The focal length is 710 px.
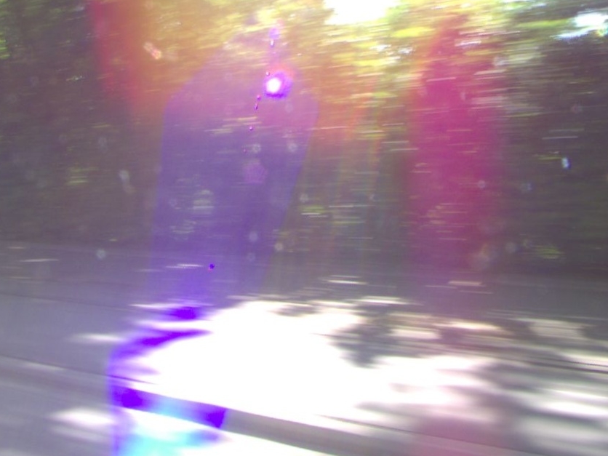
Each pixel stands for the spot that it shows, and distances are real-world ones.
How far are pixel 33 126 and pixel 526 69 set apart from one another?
350 inches

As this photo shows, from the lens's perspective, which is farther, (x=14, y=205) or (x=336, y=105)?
(x=14, y=205)

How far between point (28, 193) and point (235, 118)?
4719 millimetres

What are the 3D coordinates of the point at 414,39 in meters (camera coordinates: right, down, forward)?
(1.89, -3.13, 12.39)

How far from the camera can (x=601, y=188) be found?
10.1m

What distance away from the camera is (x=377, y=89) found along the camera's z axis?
37.1 ft

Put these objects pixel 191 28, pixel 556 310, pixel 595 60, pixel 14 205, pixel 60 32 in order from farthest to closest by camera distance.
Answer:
1. pixel 14 205
2. pixel 191 28
3. pixel 60 32
4. pixel 595 60
5. pixel 556 310

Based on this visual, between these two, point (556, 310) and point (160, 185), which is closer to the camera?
point (556, 310)

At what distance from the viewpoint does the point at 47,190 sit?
13.4 meters

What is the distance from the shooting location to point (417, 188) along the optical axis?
404 inches

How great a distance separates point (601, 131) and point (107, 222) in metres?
8.18

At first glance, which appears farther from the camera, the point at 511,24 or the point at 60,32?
the point at 511,24

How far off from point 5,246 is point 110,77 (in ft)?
13.8

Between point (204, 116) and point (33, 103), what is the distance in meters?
4.31

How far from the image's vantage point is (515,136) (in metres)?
9.62

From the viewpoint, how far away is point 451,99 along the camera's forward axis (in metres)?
10.2

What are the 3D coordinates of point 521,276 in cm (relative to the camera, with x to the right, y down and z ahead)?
(292, 61, 1017)

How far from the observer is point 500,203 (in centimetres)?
997

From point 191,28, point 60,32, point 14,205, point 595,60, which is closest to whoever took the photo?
point 595,60

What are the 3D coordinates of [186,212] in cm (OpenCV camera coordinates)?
(-198, -24, 1186)

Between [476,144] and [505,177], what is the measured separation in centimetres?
59

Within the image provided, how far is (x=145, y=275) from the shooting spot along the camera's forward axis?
10263 mm

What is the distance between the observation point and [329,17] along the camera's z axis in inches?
670
